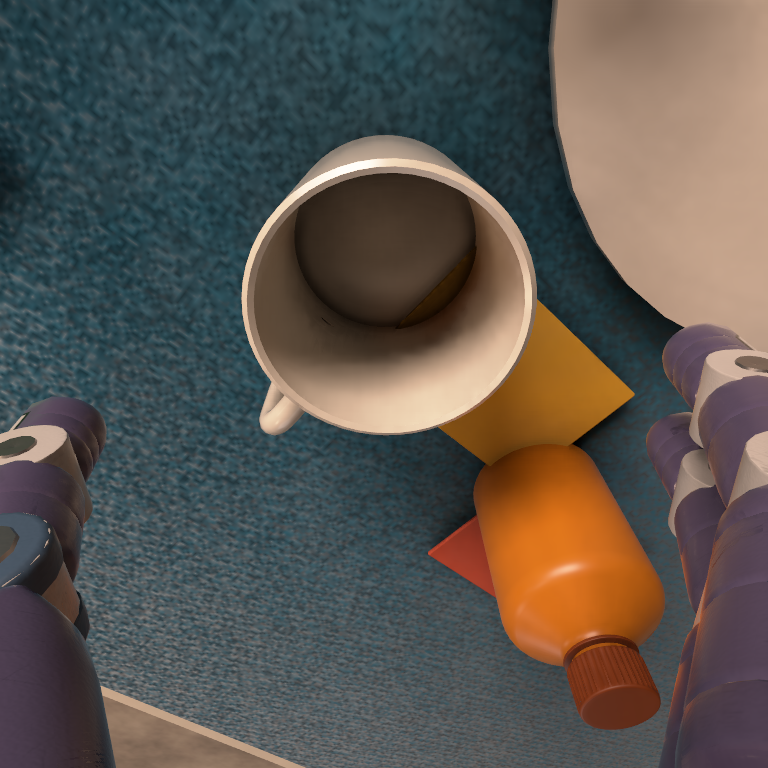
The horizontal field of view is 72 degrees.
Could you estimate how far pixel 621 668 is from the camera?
22.1 cm

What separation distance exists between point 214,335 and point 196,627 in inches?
10.08

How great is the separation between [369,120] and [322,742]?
53.2 cm

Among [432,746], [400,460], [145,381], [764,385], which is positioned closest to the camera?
[764,385]

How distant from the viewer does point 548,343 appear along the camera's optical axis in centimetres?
28.2

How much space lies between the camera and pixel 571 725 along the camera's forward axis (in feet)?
1.621

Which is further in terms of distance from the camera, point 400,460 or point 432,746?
point 432,746

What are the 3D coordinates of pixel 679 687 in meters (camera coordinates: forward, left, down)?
(0.072, -0.040, 0.041)

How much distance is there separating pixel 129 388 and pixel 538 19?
0.273m

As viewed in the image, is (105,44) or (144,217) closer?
(105,44)

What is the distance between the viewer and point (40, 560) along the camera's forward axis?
0.245 feet

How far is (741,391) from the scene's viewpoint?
0.292ft

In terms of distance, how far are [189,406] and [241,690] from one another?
0.956 ft

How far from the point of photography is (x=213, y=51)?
8.74 inches

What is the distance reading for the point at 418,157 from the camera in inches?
6.50

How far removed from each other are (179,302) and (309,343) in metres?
0.092

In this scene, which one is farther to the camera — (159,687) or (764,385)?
(159,687)

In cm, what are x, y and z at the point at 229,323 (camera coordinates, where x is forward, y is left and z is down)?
(28.4, 8.3, -3.2)

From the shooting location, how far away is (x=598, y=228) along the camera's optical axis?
0.241m

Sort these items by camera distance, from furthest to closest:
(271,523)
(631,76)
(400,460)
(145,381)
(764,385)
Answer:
(271,523) > (400,460) > (145,381) > (631,76) > (764,385)

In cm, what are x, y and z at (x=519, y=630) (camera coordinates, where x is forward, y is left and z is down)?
(25.7, -6.6, 11.9)

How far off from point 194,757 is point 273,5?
99.29 inches

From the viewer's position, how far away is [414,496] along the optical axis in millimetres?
348
